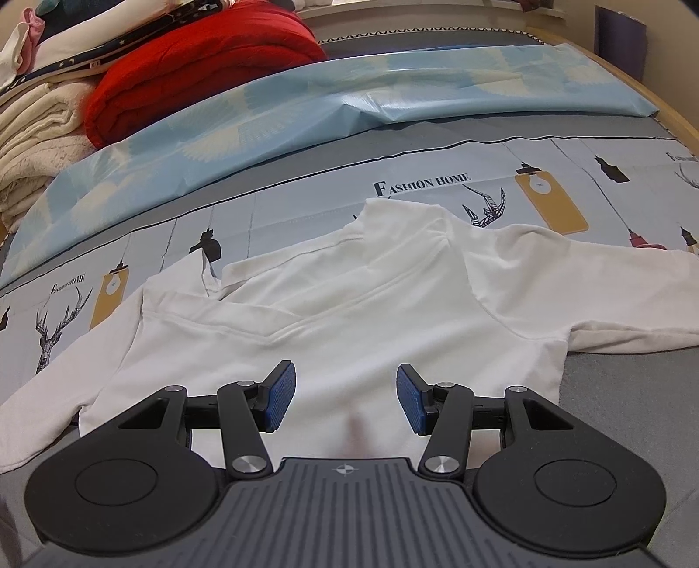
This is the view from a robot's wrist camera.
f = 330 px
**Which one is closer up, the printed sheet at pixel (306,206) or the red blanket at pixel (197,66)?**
The printed sheet, by the look of it.

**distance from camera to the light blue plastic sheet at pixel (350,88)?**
Close to 0.541m.

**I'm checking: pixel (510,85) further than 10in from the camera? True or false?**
True

